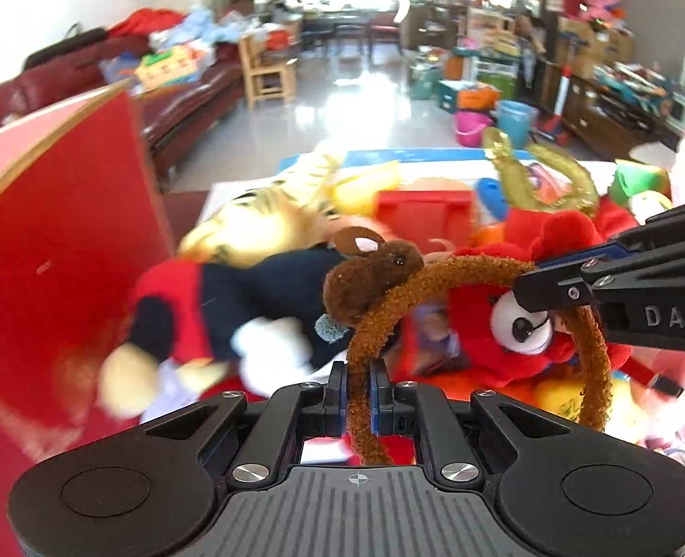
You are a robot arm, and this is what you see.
Is the red block at [422, 218] farther from the camera than the small brown plush mouse at [370, 280]? True or false?
true
How far is the brown fuzzy headband at [460, 270] from where the picture was taken?
0.141 metres
Identify whichever of the point at [270, 378] and the point at [554, 91] lies farther from the camera.
the point at [554, 91]
Compute the depth difference, the point at [231, 123] minus the point at [177, 86].
0.588 metres
Is the point at [526, 190] out past 0.7 metres from the camera? True or false?
false
